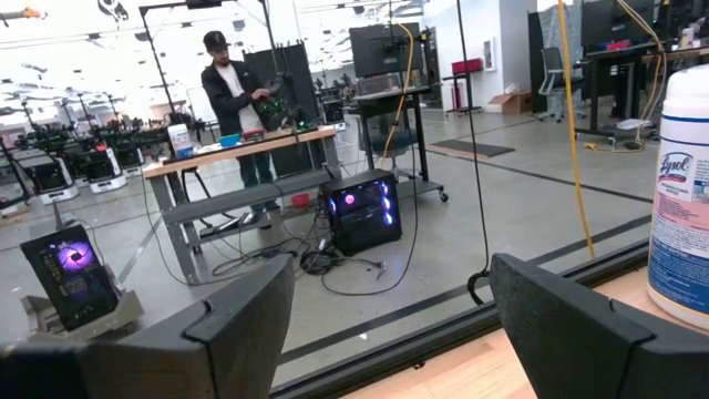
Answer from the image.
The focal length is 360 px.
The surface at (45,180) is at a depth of 3.9 m.
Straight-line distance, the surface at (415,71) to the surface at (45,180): 4.1 m.
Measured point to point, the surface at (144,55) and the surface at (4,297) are 2.6 m apart.
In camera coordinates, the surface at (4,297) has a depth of 2.2 m.
